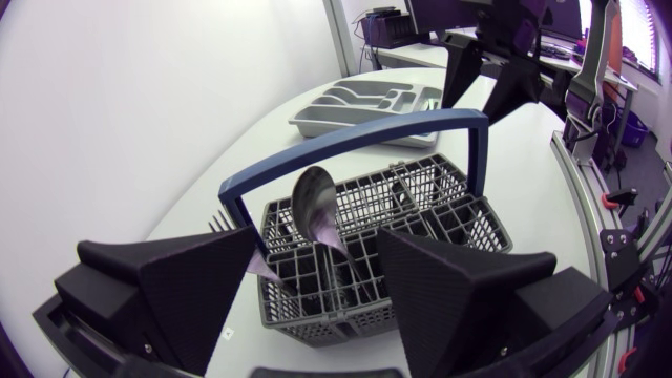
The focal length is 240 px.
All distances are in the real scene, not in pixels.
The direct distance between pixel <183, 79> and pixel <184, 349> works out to 687 mm.
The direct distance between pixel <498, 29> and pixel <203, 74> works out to 713 mm.
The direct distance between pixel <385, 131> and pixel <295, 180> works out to 361 mm.
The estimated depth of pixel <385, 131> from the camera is 146 mm.
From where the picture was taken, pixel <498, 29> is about 152 mm away.
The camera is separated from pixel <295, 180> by 490 mm.
